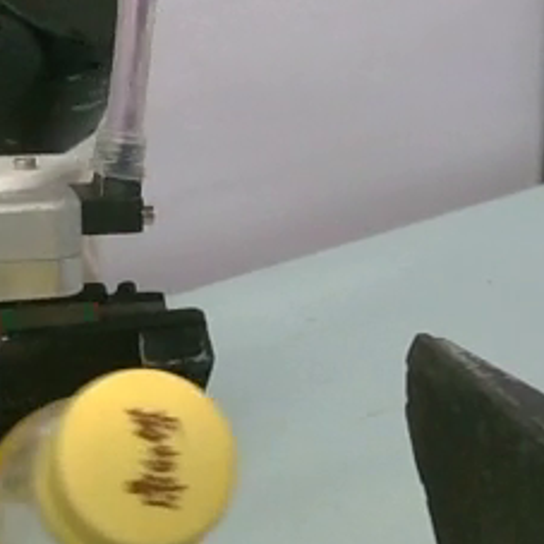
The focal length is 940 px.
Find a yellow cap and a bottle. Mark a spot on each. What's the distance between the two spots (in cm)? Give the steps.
Yellow cap: pixel (140, 461), depth ≈ 14.6 cm
Bottle: pixel (80, 521), depth ≈ 14.0 cm
Difference across the image ≈ 1.2 cm
Depth difference = 14.6 - 14.0 = 0.6 cm
Distance = sqrt(difference across the image^2 + depth difference^2) = sqrt(1.2^2 + 0.6^2) = 1.3 cm
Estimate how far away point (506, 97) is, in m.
0.993
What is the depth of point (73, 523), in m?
0.143
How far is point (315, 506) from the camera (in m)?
0.656
